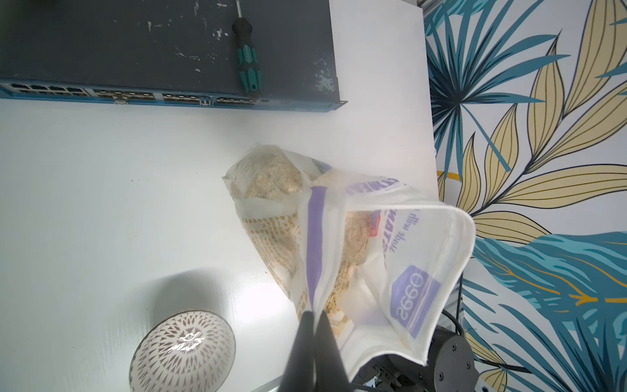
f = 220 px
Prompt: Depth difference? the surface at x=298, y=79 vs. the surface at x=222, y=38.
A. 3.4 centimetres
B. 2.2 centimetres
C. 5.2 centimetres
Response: C

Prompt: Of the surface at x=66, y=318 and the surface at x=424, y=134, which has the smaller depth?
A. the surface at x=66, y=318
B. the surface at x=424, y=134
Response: A

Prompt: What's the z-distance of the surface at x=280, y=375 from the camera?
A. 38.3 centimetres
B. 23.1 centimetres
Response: A

